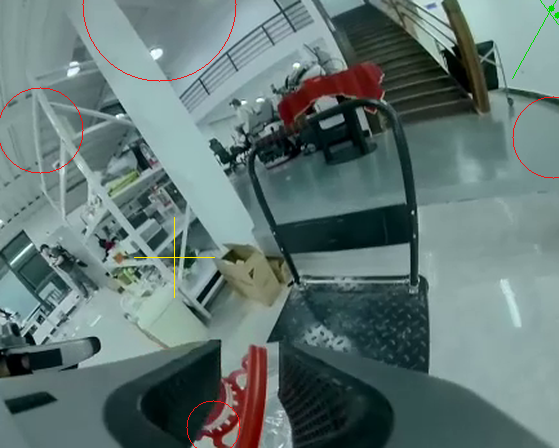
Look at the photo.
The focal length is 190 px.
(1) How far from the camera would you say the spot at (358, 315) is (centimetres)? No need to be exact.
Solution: about 67 centimeters
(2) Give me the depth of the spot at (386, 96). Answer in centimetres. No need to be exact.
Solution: about 241 centimeters
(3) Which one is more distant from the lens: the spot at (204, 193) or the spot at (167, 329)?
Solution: the spot at (204, 193)
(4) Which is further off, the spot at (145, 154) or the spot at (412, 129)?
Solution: the spot at (412, 129)
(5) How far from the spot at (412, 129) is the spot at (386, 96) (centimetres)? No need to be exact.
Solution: about 89 centimeters
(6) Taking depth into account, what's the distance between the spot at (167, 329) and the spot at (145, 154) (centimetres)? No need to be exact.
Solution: about 118 centimeters
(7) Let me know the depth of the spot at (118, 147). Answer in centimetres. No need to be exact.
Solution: about 132 centimeters
